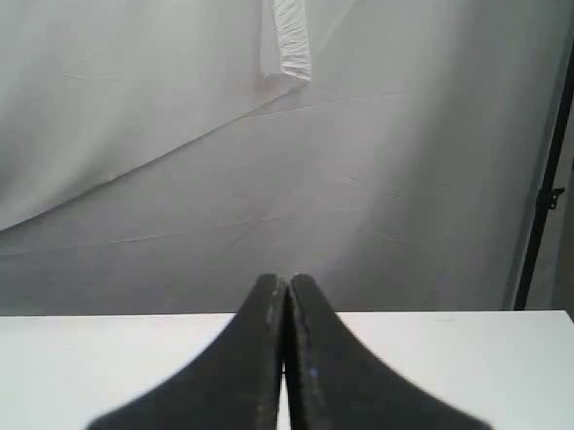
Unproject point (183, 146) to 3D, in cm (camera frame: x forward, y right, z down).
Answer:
(94.3, -20.5, -13.6)

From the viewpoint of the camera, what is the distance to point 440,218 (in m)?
1.03

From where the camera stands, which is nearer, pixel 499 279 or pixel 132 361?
pixel 132 361

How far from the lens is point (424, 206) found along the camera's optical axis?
1.01m

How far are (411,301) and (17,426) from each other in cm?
84.3

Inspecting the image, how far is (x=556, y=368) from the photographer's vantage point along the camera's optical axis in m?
0.53

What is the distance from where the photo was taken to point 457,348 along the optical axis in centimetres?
56.4

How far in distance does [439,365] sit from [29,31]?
83.0 centimetres

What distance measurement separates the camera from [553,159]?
3.068ft

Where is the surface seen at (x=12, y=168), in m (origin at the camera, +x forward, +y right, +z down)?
(0.949, -0.545, -0.092)

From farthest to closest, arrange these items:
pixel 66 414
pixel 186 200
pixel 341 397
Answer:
pixel 186 200, pixel 66 414, pixel 341 397

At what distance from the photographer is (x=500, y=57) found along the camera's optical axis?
0.87m

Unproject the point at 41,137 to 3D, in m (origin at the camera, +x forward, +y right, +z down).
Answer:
(0.917, -0.472, -0.149)

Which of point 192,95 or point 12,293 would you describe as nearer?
point 192,95

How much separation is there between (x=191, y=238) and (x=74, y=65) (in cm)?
41.3

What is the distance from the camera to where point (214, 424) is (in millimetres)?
56

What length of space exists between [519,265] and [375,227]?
33.7 cm

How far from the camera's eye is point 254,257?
1073mm

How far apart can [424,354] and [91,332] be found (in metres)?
0.42

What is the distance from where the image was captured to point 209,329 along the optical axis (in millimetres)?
619

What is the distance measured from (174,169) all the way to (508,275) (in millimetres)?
776

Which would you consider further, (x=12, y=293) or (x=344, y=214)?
(x=12, y=293)

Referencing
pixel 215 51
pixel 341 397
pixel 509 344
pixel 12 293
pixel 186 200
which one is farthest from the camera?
pixel 12 293
